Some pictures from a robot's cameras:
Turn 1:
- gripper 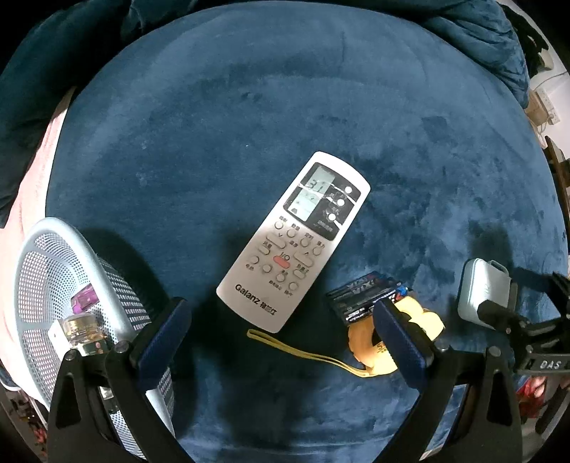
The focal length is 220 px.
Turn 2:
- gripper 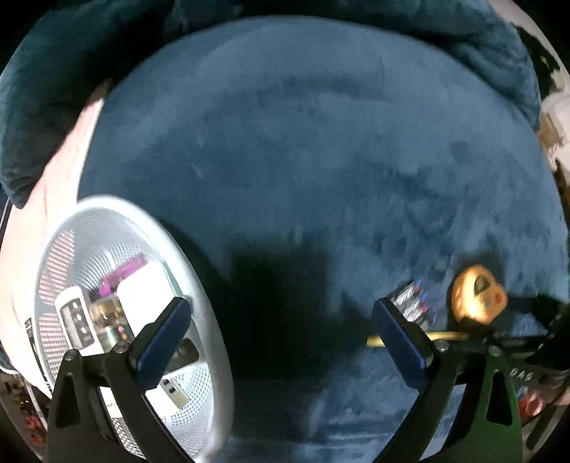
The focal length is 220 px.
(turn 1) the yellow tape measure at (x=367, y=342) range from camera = 138 mm
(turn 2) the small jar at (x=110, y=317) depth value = 144 mm
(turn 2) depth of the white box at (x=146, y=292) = 158 mm
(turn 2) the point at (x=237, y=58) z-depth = 252 mm
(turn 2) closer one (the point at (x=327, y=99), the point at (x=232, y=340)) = The point at (x=232, y=340)
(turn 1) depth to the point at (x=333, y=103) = 189 mm
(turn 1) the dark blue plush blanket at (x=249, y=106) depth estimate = 188 mm
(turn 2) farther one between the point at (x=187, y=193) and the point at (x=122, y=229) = The point at (x=187, y=193)
